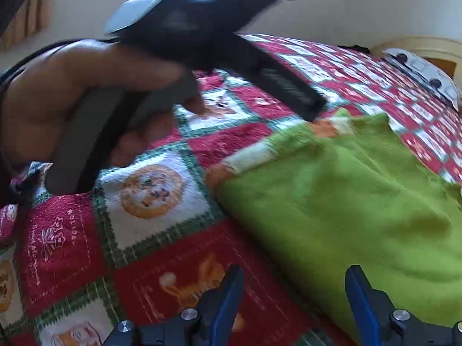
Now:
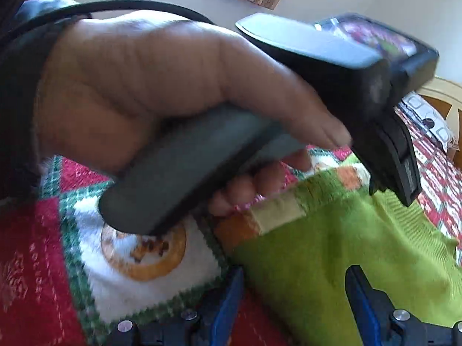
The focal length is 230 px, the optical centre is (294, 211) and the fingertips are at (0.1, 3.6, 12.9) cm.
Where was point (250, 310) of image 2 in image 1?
[238, 240]
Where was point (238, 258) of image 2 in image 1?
[222, 196]
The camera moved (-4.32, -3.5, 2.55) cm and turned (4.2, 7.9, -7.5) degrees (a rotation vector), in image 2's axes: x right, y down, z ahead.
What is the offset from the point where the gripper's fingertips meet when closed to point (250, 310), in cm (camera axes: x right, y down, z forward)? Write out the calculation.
In image 1: (238, 240)
Lens distortion: too large to triangulate
Depth by eye ≈ 11.0 cm
Right of the camera ≈ -2.3 cm
Down from the camera ≈ 5.2 cm
From the fingertips = (right, down, depth) − fingertips = (-2.3, 5.2, 11.0) − (0.1, 3.6, 12.9) = (-2.4, 1.6, -1.9) cm
Between the fingers? maybe
